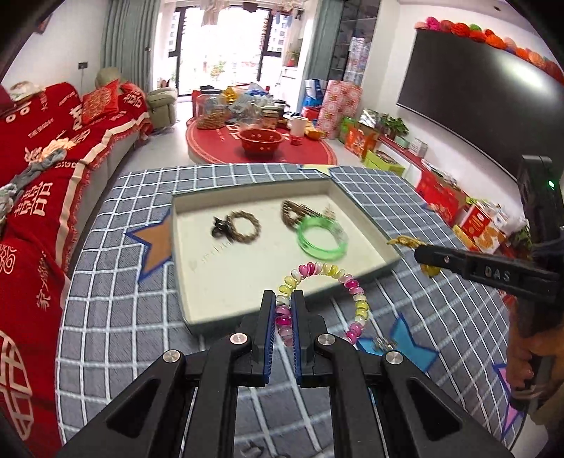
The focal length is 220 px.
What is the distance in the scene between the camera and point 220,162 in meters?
0.728

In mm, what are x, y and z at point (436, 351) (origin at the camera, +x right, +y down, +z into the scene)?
(205, 159, 200)

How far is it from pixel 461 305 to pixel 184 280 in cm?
42.7

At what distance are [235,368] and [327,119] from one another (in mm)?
2722

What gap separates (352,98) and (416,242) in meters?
2.644

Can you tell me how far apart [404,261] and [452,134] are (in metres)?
2.034

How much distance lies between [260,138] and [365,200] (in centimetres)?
59.0

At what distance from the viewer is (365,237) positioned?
13.58 inches

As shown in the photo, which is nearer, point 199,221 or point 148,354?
point 148,354

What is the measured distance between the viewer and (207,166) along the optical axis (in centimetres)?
44.5

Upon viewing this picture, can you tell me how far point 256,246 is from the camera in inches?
11.46

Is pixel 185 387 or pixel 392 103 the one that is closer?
pixel 185 387

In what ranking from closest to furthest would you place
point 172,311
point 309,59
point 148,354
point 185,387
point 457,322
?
point 185,387 → point 148,354 → point 172,311 → point 457,322 → point 309,59

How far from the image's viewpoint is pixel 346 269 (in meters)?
0.286

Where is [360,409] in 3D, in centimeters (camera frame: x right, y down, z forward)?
(2.2, 4.9, 4.2)

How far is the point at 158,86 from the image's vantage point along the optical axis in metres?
2.931

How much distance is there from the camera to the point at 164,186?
0.380 metres

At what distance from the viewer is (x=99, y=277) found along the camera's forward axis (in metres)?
0.211

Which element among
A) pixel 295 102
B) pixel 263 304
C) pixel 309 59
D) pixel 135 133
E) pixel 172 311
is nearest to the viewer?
pixel 263 304

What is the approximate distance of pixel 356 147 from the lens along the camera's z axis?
7.229 feet

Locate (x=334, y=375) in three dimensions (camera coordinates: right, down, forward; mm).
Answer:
(17, 48, 58)

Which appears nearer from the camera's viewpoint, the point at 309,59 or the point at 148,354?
the point at 148,354

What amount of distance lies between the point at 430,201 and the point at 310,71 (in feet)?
8.654
